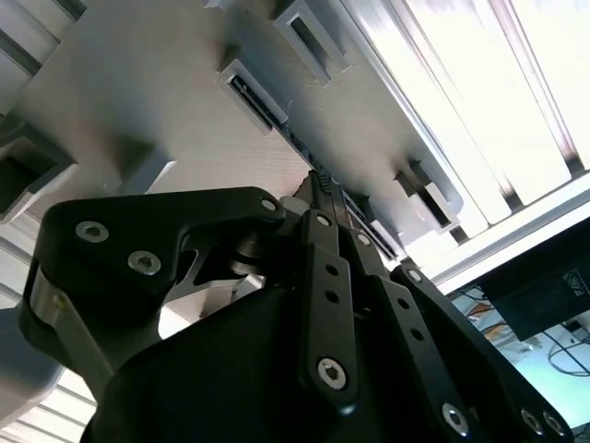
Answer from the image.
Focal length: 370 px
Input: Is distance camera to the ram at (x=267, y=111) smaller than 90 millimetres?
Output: No.
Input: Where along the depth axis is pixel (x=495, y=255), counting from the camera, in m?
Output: Approx. 0.257 metres.
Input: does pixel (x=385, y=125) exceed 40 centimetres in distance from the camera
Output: No.
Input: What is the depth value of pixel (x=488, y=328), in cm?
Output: Approx. 133.7 centimetres.
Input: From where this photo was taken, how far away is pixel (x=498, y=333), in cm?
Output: Approx. 135.9 centimetres.
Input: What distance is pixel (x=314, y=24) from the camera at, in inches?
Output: Approx. 5.9 inches.
